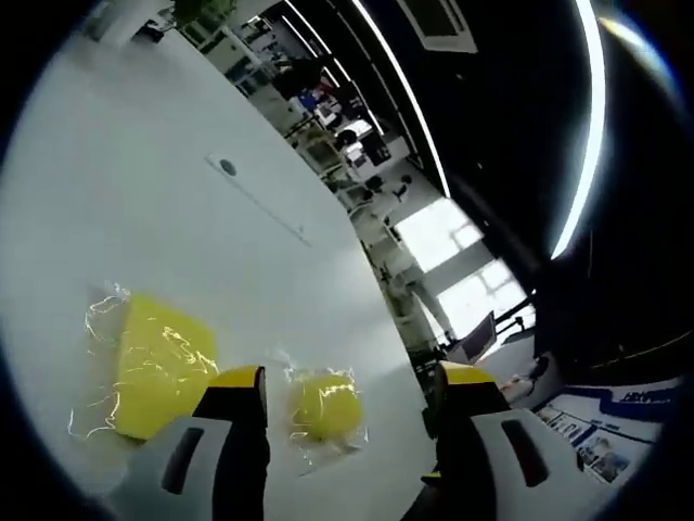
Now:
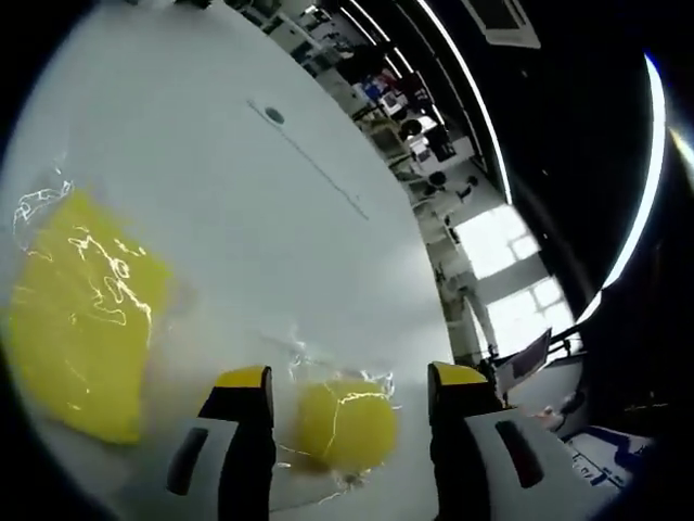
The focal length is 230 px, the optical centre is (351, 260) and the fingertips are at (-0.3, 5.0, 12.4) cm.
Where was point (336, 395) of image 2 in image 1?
[318, 386]
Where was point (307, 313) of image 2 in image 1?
[285, 334]
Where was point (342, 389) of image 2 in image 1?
[317, 383]
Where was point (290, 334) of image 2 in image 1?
[278, 351]
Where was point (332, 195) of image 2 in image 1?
[283, 235]
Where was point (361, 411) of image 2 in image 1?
[338, 400]
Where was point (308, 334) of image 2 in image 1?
[289, 349]
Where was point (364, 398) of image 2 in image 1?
[340, 390]
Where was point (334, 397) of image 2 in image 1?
[317, 388]
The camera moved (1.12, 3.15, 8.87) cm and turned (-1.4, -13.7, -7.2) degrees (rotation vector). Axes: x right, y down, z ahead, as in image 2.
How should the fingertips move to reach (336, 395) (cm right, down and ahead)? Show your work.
Same point in image 1: (318, 386)
Lens distortion: too large to triangulate
Depth ~ 13.4 cm
Right of the camera ~ -1.0 cm
Down from the camera ~ 9.0 cm
Offset = (right, down, depth) - fingertips = (-1.0, 9.0, 13.4) - (-0.3, 5.0, 12.4) = (-0.7, 4.0, 1.0) cm
Between the fingers? no
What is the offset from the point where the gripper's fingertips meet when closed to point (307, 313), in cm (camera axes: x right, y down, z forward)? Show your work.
Same point in image 1: (285, 334)
Lens distortion: too large to triangulate
Depth ~ 19.7 cm
Right of the camera ~ -3.9 cm
Down from the camera ~ 4.7 cm
Offset = (right, down, depth) - fingertips = (-3.9, 4.7, 19.7) - (-0.3, 5.0, 12.4) = (-3.6, -0.3, 7.3) cm
Between the fingers? no
